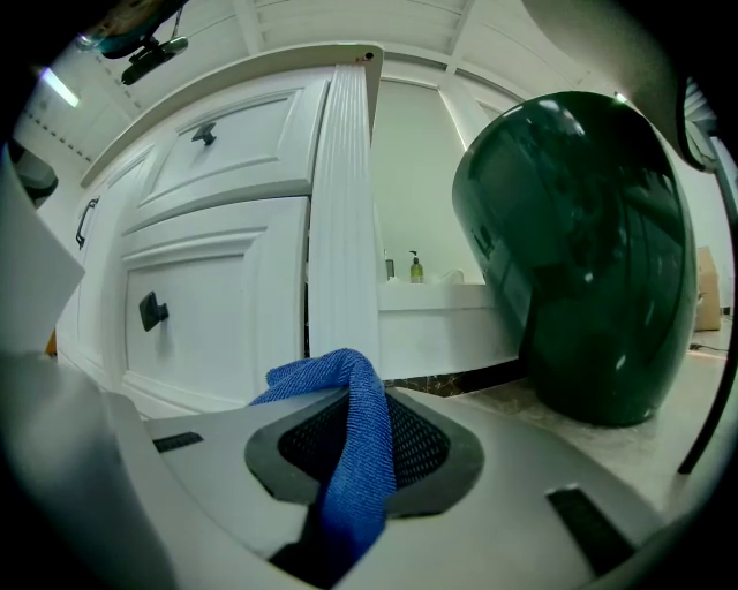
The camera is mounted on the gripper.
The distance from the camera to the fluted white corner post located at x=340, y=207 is 5.0 in.
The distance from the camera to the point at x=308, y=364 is 4.0 in.
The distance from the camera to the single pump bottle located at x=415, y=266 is 31.9 in.
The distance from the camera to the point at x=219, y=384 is 4.5 in.
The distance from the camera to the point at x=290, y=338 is 4.7 in.
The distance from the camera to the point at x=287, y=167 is 5.0 in.
